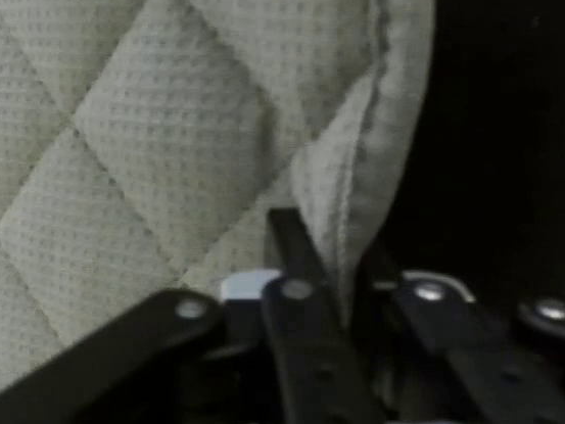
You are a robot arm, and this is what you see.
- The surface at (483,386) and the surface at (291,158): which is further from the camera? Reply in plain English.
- The surface at (291,158).
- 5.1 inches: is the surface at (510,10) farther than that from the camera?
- Yes.
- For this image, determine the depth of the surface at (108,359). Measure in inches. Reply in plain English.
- Around 4.2 inches.
